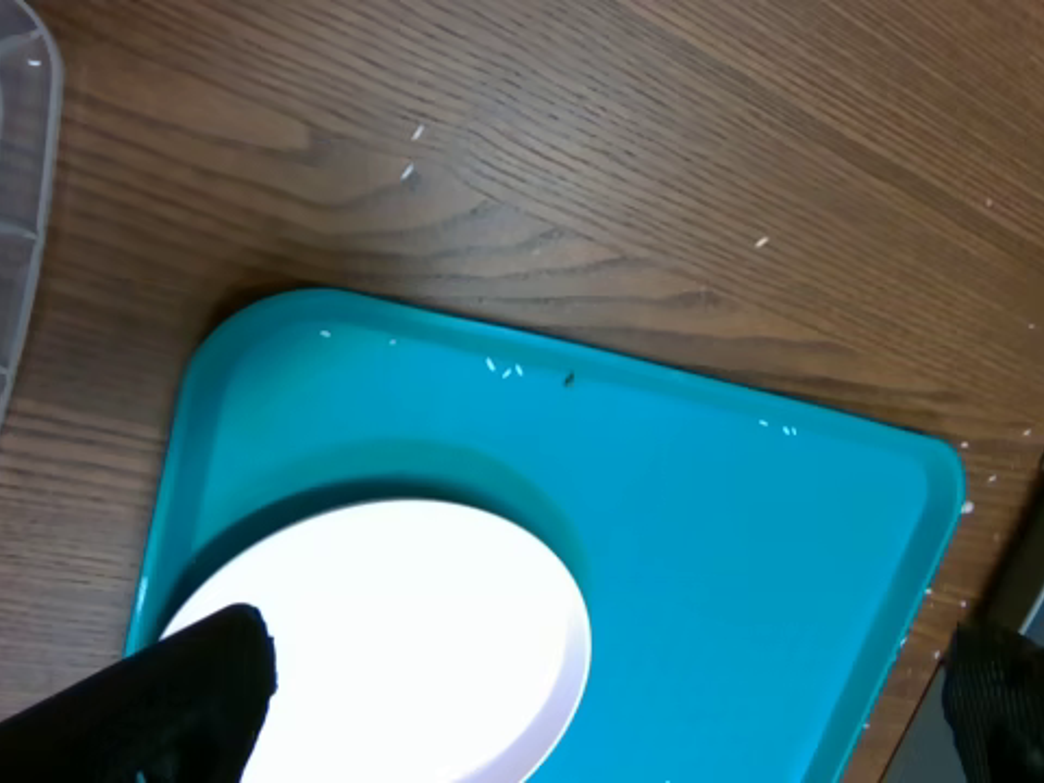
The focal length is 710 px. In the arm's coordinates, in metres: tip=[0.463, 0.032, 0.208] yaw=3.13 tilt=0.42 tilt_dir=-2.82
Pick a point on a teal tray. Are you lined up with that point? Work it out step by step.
Teal tray: pixel (742, 512)
Where the gripper would land: (404, 326)
Gap right in the picture ~ 0.165 m
Gap up in the picture ~ -0.115 m
Picture right, in the arm's axes = (cos(yaw), sin(yaw)) = (cos(3.13), sin(3.13)) = (-1.000, 0.012)
Picture up, in the arm's axes = (-sin(yaw), cos(yaw)) = (-0.012, -1.000)
Move = gap right * picture right + gap up * picture up = 0.165 * (-1.000, 0.012) + (-0.115) * (-0.012, -1.000) = (-0.164, 0.117) m
New position = tip + move = (0.463, 0.032) + (-0.164, 0.117) = (0.299, 0.149) m
Length of the move = sqrt((-0.164)**2 + 0.117**2) = 0.201 m
Lined up (within 0.02 m)? 0.201 >= 0.02, so no
